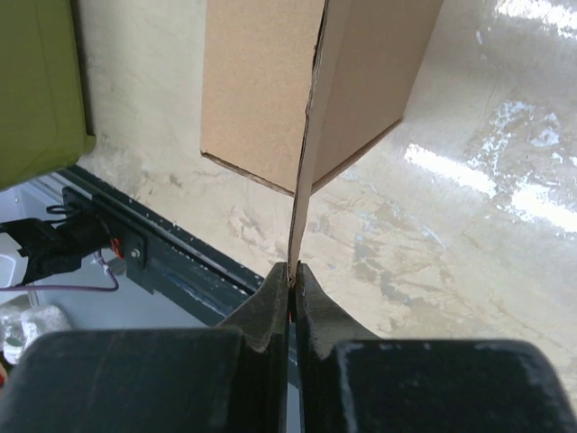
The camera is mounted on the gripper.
which nearer the spot at [380, 320] vs the spot at [364, 130]:
spot at [364, 130]
closest between the spot at [475, 54] and the spot at [106, 198]:
spot at [475, 54]
the spot at [364, 130] ↔ the spot at [106, 198] distance (meters):
0.505
farther target (the spot at [26, 141], the spot at [319, 23]):
spot at [26, 141]
camera range to the spot at [499, 172] (meters):
0.281
